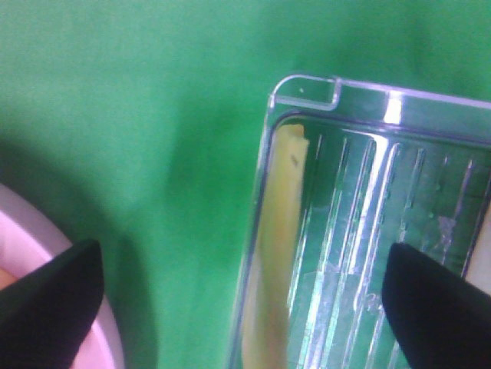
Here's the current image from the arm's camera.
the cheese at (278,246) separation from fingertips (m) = 0.023
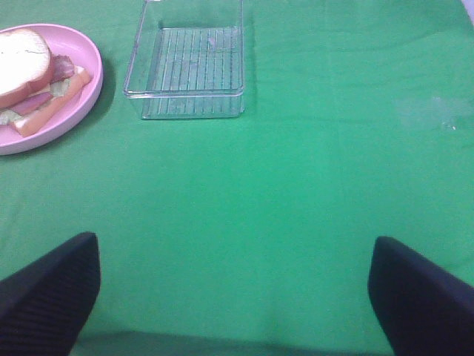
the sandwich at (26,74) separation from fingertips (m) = 0.401
